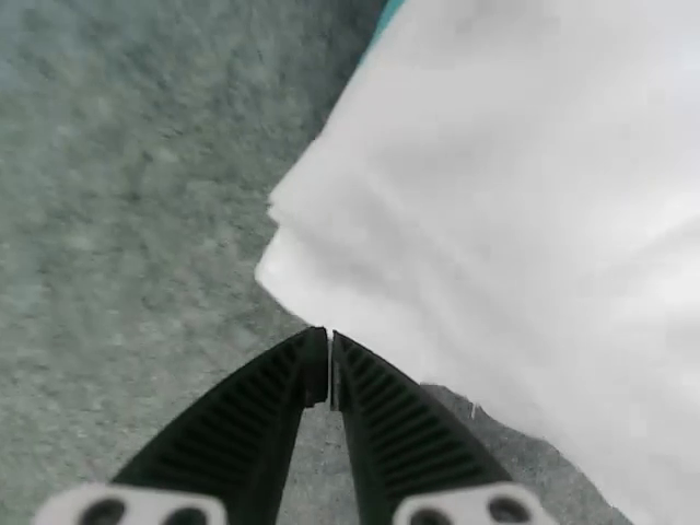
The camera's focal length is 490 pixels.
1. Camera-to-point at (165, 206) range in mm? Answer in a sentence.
The point at (165, 206) sits about 205 mm away.
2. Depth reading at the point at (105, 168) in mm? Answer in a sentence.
That's 201 mm.
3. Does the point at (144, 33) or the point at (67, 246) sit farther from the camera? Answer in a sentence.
The point at (67, 246) is further away.
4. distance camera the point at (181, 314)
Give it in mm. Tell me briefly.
Close to 222 mm.
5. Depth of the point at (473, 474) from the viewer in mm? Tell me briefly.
About 83 mm.
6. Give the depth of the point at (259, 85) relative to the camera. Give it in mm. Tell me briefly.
About 186 mm from the camera.
